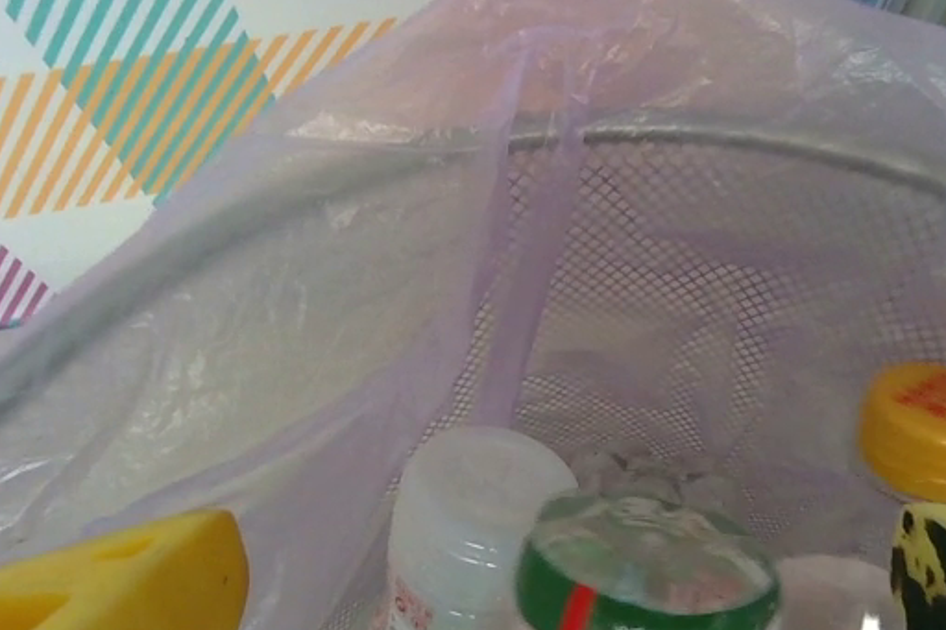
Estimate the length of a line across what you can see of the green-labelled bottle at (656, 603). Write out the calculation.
Physical span: about 6.0 cm
Opposite edges: (516, 603), (780, 603)
Span in the image = 780 - 516 = 264 px
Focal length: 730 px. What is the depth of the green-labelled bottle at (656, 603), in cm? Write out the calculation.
Depth = focal length * physical span / span in the image = 730 * 6.0 / 264 = 16.6 cm
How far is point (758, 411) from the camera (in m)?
0.196
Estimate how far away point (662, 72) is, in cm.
13.2
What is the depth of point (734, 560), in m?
0.171
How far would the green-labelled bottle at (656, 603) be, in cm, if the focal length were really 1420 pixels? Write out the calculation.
Depth = focal length * physical span / span in the image = 1420 * 6.0 / 264 = 32.3 cm
